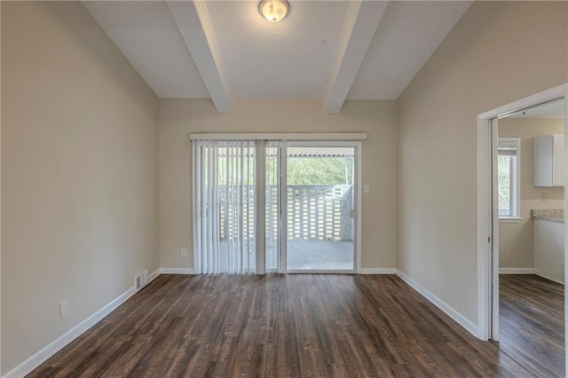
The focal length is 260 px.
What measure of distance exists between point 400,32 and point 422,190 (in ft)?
6.10

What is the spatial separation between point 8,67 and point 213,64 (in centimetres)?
172

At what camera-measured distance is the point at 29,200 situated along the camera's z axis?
6.43ft

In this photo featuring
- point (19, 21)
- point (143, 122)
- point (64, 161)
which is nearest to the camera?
point (19, 21)

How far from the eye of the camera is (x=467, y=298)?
2.55m

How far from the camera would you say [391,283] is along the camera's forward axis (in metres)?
3.74

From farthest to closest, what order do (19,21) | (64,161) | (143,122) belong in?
(143,122), (64,161), (19,21)

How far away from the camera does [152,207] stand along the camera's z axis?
12.8 feet

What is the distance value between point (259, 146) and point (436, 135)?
241 centimetres

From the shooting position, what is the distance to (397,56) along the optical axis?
314 cm

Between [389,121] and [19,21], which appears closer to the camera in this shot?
[19,21]

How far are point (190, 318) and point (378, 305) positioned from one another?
210cm

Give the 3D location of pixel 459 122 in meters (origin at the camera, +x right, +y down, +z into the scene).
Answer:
(1.78, -0.67, 2.66)

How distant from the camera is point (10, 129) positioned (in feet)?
5.92

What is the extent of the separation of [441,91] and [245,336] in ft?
10.7

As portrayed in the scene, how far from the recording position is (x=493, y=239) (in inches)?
93.6

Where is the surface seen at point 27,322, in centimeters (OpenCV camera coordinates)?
(-189, 99, 194)

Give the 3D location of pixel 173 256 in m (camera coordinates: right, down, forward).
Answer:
(-1.74, 1.07, 4.13)

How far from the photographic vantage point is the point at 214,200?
4078mm

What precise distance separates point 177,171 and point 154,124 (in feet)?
2.55

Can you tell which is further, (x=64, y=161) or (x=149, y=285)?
(x=149, y=285)

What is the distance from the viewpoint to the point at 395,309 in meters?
2.96
